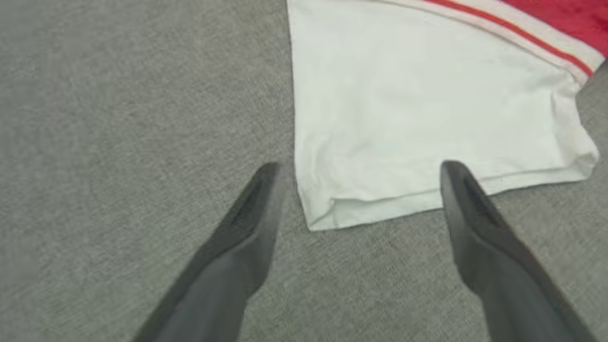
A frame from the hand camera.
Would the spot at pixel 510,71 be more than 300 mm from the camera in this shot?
no
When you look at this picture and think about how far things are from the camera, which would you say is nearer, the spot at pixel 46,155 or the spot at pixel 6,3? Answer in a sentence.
The spot at pixel 46,155 is closer to the camera.
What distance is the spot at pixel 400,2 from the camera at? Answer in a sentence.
The depth is 188 mm.
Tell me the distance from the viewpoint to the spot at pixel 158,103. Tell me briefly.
Depth: 178 mm.
